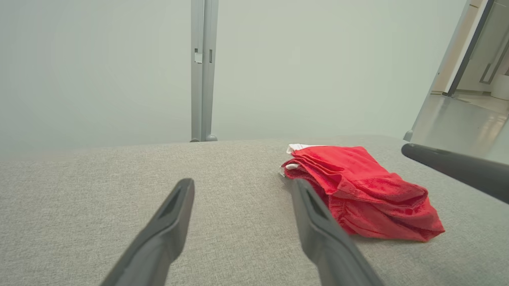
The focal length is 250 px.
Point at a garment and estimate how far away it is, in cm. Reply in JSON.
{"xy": [379, 207], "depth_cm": 25.0}
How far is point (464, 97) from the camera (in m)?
3.441
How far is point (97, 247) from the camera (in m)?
0.229
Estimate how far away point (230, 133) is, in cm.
84.6
